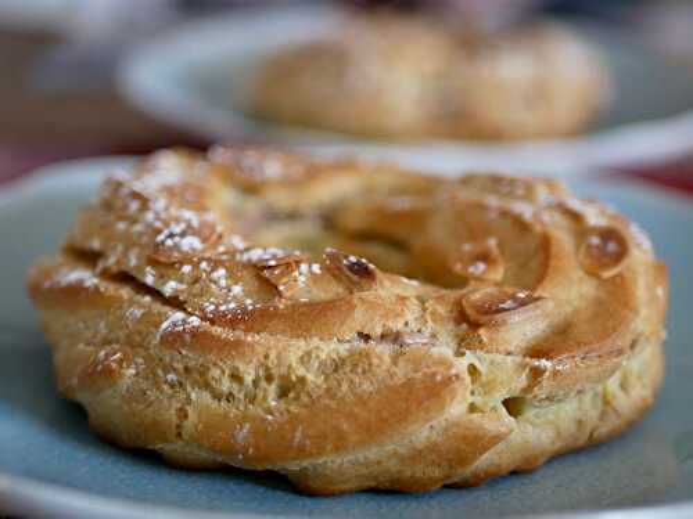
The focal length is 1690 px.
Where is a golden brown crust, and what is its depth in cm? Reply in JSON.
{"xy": [345, 331], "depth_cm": 25.8}
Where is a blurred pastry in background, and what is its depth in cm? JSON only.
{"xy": [435, 79], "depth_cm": 46.0}
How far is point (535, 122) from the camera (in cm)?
46.3
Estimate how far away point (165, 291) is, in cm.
26.7
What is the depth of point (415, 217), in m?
0.300
